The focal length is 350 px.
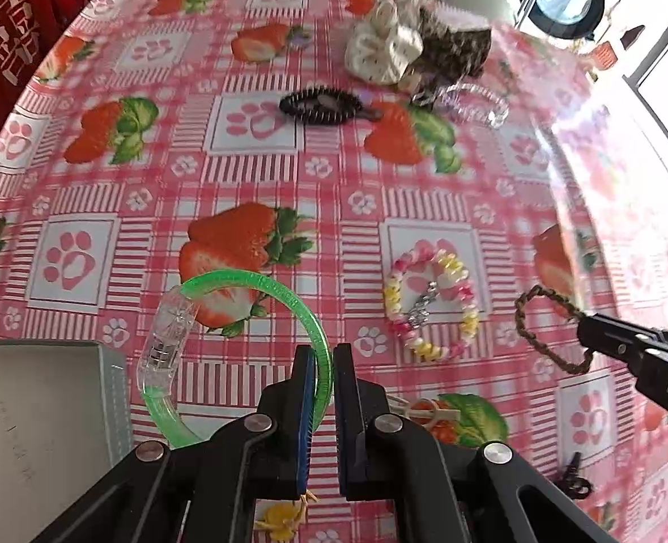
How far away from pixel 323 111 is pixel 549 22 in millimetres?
1692

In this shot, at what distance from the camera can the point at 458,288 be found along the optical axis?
0.732 feet

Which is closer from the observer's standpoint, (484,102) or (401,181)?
(401,181)

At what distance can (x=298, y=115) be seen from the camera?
0.251 meters

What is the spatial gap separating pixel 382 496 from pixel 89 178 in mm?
277

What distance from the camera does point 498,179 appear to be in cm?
26.7

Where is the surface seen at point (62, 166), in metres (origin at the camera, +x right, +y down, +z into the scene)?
(-0.226, -0.086, 0.217)

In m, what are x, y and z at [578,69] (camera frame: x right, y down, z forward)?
(0.410, -0.331, 0.402)

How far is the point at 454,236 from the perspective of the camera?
0.239 meters

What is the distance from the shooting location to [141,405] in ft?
0.559

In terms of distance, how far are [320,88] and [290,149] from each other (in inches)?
2.64

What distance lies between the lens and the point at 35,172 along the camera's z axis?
212 mm

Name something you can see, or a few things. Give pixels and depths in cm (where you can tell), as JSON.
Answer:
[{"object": "round bench", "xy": [378, 195], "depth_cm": 24.1}, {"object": "translucent green bangle", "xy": [259, 283]}, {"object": "open grey-green box", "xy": [10, 421]}]

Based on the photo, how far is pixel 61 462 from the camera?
140 millimetres

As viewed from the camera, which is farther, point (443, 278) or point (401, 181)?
point (401, 181)

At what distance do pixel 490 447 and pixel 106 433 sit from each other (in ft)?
0.536

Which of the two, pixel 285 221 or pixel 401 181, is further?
pixel 401 181

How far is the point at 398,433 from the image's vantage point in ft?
0.237
